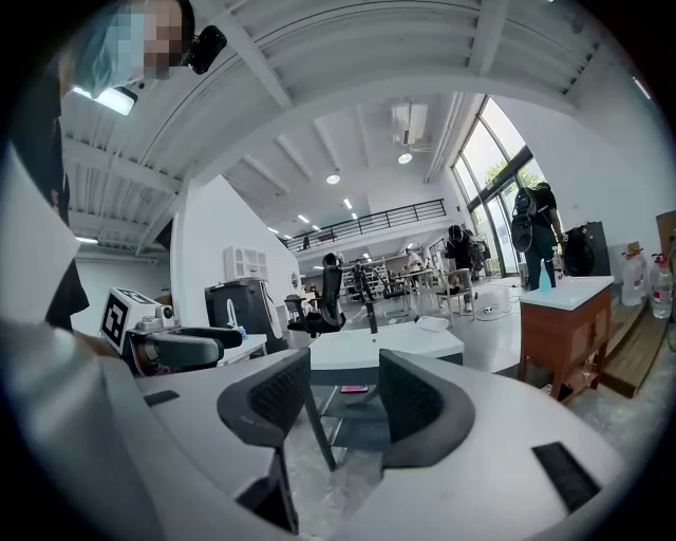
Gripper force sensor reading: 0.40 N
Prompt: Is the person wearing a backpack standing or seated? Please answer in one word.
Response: Standing

Prompt: Does pixel (x=352, y=334) fall at a range of less than 40 centimetres from the camera?
Response: no

Prompt: Let me know whether pixel (x=387, y=297) is farther from the camera than 700 centimetres.
Response: no

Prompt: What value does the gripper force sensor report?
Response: 0.40 N

Prompt: The table at (x=391, y=343) — depth? Give it in centimeters. Answer in a sentence.
Response: I'd say 68 centimetres.

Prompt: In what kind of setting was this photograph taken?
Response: A large indoor workshop or office

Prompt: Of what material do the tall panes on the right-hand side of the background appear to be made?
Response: Glass

Prompt: Pixel (x=243, y=243) from the table at (x=391, y=343), distance? Give it in centimeters. Tell me briefly.
Response: Estimated: 361 centimetres.

